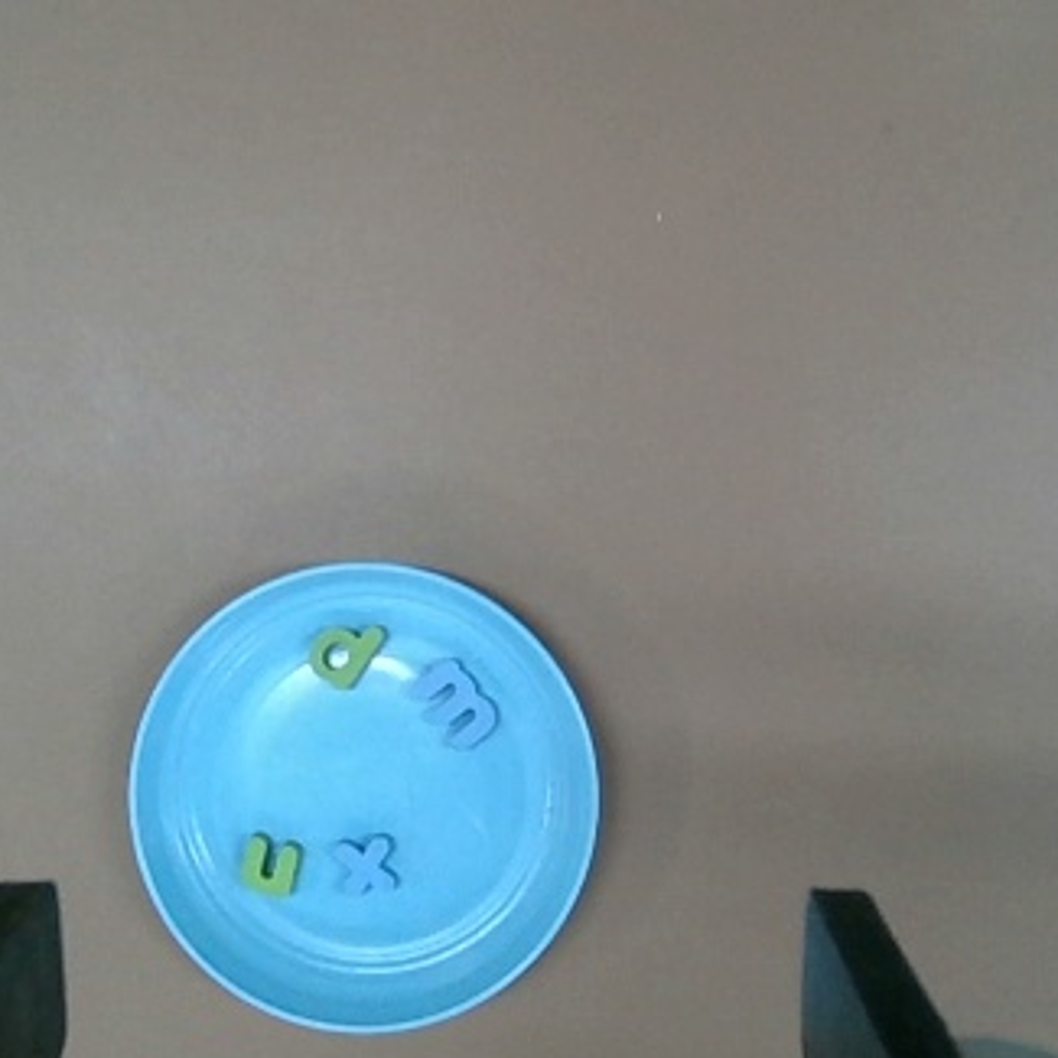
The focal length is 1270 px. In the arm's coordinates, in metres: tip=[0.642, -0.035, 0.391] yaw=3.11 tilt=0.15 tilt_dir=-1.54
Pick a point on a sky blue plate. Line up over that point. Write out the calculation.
Sky blue plate: pixel (359, 802)
Going straight down, the gripper lands at: (499, 682)
Gap right in the picture ~ -0.062 m
Gap up in the picture ~ -0.052 m
Picture right, in the arm's axes = (cos(yaw), sin(yaw)) = (cos(3.11), sin(3.11)) = (-1.000, 0.032)
Picture up, in the arm's axes = (-sin(yaw), cos(yaw)) = (-0.032, -1.000)
Move = gap right * picture right + gap up * picture up = -0.062 * (-1.000, 0.032) + (-0.052) * (-0.032, -1.000) = (0.064, 0.050) m
Goal = tip + move = (0.642, -0.035) + (0.064, 0.050) = (0.706, 0.015) m
Length of the move = sqrt(0.064**2 + 0.050**2) = 0.081 m
Lined up already (within 0.02 m)? 0.081 >= 0.02, so no
